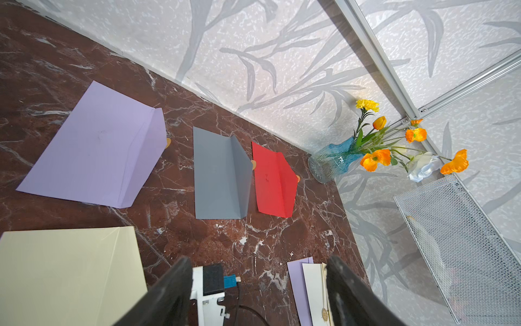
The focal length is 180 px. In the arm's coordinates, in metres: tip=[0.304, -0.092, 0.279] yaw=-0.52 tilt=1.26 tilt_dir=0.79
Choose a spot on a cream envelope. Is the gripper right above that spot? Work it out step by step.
Cream envelope: pixel (65, 271)
Spot straight below the gripper: (137, 303)
Error right in the picture: about -0.091 m
Error up in the picture: about 0.025 m
Picture right, in the arm's axes = (cos(yaw), sin(yaw)) = (cos(-0.52), sin(-0.52)) = (0.868, -0.497)
Picture up, in the arm's axes = (-sin(yaw), cos(yaw)) = (0.497, 0.868)
Move = error right * picture right + error up * picture up = -0.091 * (0.868, -0.497) + 0.025 * (0.497, 0.868) = (-0.067, 0.067) m
Target = tip + move = (0.304, -0.092) + (-0.067, 0.067) = (0.237, -0.025) m
Distance to move = sqrt((-0.067)^2 + 0.067^2) = 0.095 m
Lined up (within 0.02 m)? 0.095 >= 0.02, so no
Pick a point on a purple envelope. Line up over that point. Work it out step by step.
Purple envelope: pixel (93, 157)
Spot straight below the gripper: (137, 303)
Error right in the picture: about -0.133 m
Error up in the picture: about 0.173 m
Picture right, in the arm's axes = (cos(yaw), sin(yaw)) = (cos(-0.52), sin(-0.52)) = (0.868, -0.497)
Picture up, in the arm's axes = (-sin(yaw), cos(yaw)) = (0.497, 0.868)
Move = error right * picture right + error up * picture up = -0.133 * (0.868, -0.497) + 0.173 * (0.497, 0.868) = (-0.029, 0.216) m
Target = tip + move = (0.304, -0.092) + (-0.029, 0.216) = (0.275, 0.124) m
Distance to move = sqrt((-0.029)^2 + 0.216^2) = 0.218 m
Already lined up (within 0.02 m)? 0.218 >= 0.02, so no
